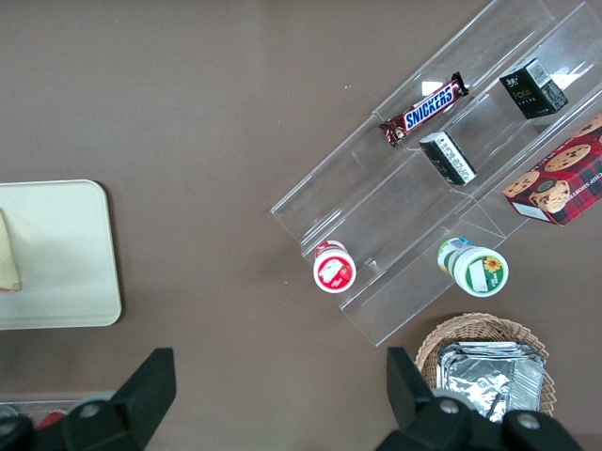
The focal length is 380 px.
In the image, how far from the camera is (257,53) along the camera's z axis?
584 millimetres

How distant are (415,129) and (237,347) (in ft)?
1.543

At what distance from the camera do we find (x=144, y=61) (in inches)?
23.20

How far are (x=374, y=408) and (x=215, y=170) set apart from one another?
51.0 cm

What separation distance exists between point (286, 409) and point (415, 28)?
0.680 m

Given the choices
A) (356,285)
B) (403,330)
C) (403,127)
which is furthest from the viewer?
(403,330)

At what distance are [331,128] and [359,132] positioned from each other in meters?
0.046

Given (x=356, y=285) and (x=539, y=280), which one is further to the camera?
(x=539, y=280)

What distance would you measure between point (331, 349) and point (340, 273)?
0.280m

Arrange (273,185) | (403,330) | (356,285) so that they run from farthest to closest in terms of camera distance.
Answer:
(403,330)
(273,185)
(356,285)

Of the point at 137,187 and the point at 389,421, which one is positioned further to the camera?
the point at 389,421

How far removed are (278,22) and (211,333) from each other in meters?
0.529

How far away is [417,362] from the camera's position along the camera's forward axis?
2.100 ft

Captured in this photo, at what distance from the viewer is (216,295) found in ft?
2.138

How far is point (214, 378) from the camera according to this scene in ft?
2.220

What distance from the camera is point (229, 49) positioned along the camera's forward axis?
1.915 feet

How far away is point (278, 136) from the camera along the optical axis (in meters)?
0.605

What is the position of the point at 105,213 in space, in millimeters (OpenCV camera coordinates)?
(-336, -15, 628)

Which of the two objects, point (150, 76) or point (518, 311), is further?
point (518, 311)

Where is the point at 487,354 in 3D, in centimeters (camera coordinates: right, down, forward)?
(28.7, 21.0, 59.5)

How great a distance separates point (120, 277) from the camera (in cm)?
65.0

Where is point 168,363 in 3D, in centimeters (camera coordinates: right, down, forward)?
(-5.0, 5.1, 13.5)

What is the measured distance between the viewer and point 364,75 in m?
0.587
